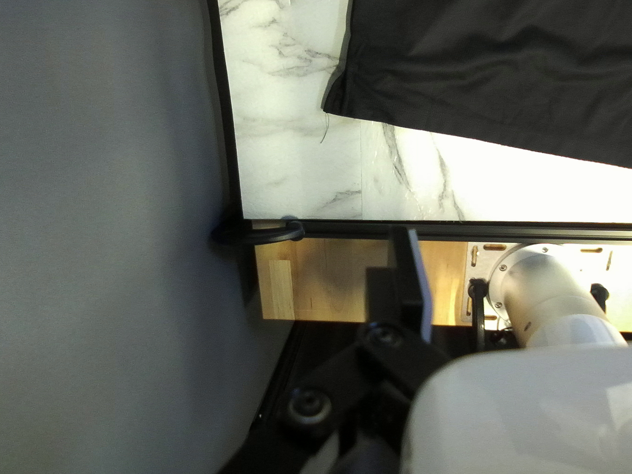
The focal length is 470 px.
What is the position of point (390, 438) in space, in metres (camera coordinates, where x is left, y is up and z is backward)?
(-0.017, -0.046, -0.107)

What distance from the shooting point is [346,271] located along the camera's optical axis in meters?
0.660

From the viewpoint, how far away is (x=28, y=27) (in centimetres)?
33.1

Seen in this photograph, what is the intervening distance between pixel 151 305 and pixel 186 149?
0.175 metres

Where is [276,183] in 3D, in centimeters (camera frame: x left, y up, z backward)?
(5.0, 6.8, -61.8)

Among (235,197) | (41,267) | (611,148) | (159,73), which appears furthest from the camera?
(235,197)

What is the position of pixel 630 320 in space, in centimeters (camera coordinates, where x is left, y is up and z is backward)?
(-41.7, -11.1, -60.9)

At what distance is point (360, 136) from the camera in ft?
1.893

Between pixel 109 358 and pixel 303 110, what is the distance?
33.8 cm

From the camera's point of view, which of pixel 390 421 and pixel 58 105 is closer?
pixel 390 421

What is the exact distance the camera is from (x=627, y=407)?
6.8 cm

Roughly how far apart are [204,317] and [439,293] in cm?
30.9

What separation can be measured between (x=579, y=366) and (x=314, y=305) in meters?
0.621

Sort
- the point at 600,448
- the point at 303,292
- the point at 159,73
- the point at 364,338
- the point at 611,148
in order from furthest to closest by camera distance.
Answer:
the point at 303,292
the point at 611,148
the point at 159,73
the point at 364,338
the point at 600,448

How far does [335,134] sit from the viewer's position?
581 millimetres

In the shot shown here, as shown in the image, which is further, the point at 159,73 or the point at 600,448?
the point at 159,73

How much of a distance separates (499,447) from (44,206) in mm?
355

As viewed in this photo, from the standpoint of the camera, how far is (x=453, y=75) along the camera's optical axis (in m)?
0.528

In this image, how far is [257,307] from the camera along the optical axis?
0.800 meters

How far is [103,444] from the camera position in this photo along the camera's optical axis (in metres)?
0.411

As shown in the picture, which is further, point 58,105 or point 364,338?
point 58,105

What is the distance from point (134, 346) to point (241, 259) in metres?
0.277

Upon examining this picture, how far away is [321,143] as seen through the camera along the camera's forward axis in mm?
588
